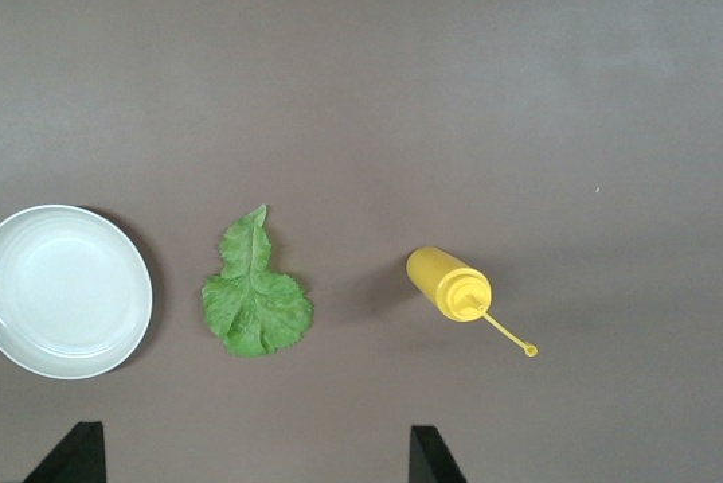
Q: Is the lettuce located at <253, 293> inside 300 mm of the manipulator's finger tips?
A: No.
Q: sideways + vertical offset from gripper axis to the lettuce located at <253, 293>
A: Left 33 mm, then down 38 mm.
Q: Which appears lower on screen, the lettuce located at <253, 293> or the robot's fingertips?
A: The robot's fingertips.
